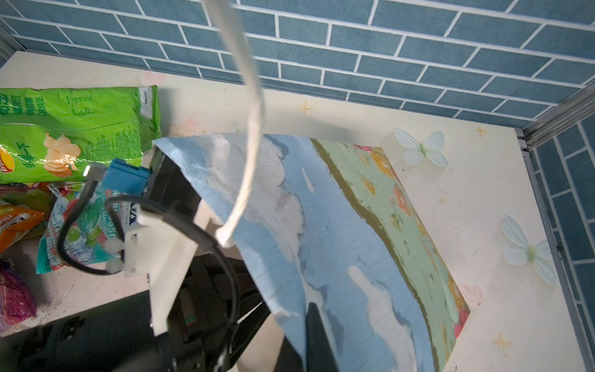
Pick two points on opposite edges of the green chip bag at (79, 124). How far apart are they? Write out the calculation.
True size ≈ 13.1 cm
Edges: (79, 89), (80, 180)
Size in the image = √((80 − 79)² + (180 − 89)²) = 91 px
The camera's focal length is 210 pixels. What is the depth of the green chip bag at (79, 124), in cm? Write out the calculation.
Distance = focal length × true size / size in the image = 210 × 13.1 / 91 = 30.2 cm
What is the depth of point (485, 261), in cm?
35.3
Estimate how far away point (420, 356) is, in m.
0.130
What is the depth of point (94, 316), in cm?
11.1
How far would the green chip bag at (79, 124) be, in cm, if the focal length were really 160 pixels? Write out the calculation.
Distance = focal length × true size / size in the image = 160 × 13.1 / 91 = 23.0 cm
